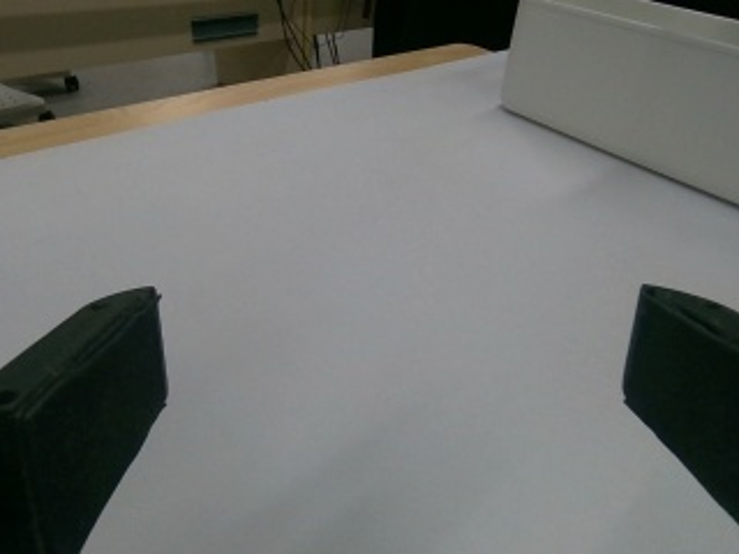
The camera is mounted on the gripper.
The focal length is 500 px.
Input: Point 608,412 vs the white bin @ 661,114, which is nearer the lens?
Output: Point 608,412
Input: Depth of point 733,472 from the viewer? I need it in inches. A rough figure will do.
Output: 3 in
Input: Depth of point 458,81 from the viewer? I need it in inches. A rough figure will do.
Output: 20 in
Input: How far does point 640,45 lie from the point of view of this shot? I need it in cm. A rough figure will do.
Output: 36 cm
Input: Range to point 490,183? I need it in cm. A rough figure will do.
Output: 35 cm
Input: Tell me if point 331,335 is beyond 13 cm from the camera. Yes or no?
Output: Yes
